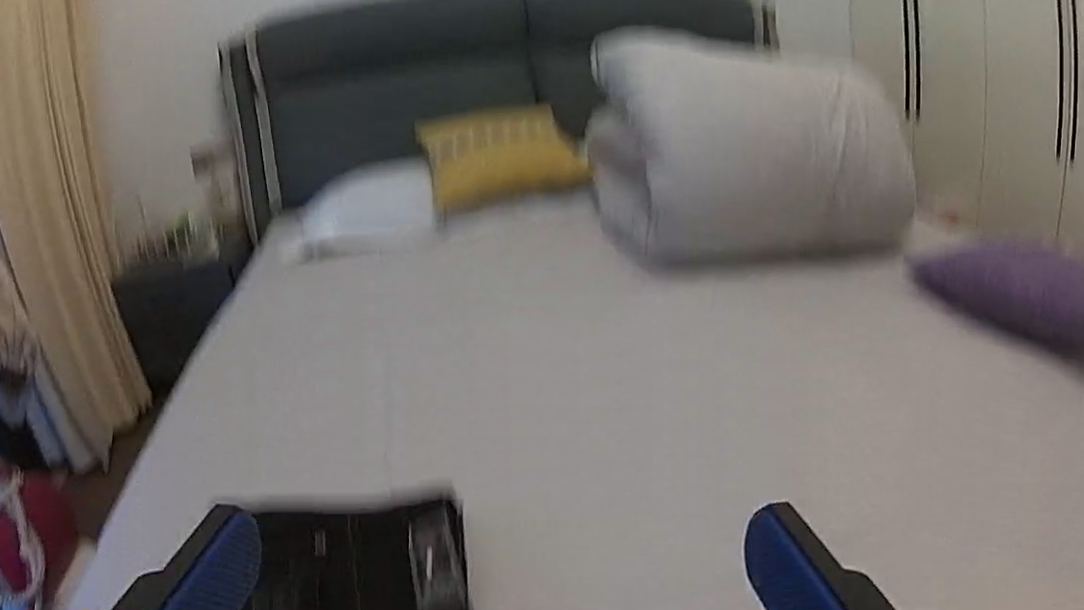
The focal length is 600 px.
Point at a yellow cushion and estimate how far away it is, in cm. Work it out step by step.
Position in the image: (490, 154)
Edges: (431, 169), (568, 141)
Span in the image = sqrt((568 - 431)^2 + (169 - 141)^2) = 140 px
True span ≈ 37.4 cm
Distance from the camera = focal length * true span / span in the image = 600 * 37.4 / 140 = 160.3 cm
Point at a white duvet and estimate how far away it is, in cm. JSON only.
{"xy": [608, 416], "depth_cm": 68.4}
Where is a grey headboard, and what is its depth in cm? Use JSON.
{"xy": [330, 94], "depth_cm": 167.8}
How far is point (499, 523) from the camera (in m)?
0.539
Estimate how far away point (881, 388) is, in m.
0.660
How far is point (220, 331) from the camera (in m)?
1.029
